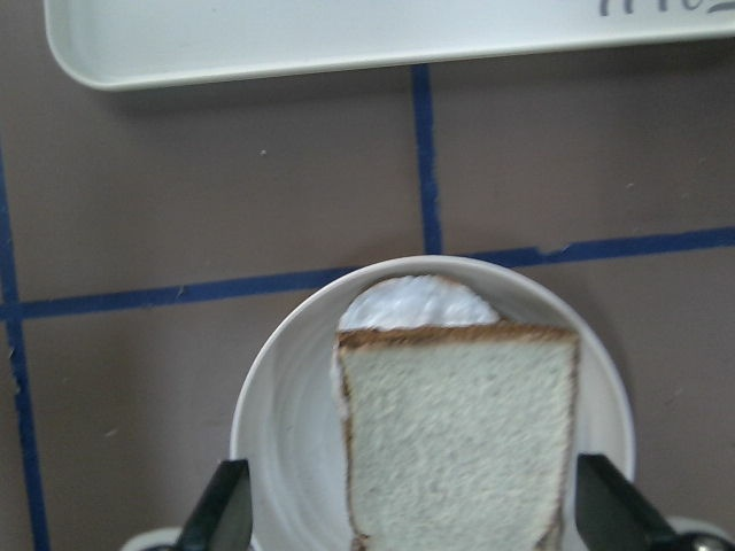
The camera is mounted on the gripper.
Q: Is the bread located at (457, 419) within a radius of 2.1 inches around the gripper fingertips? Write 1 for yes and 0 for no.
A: 0
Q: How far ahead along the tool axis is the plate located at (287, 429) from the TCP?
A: Only counting the approach direction, the plate located at (287, 429) is forward of the fingertip plane by 4.8 inches.
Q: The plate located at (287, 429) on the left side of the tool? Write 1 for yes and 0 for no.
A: 1
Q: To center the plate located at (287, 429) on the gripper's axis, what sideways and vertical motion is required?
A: To center the plate located at (287, 429) on the tool axis, the gripper moves 2.2 inches left and 1.4 inches down.
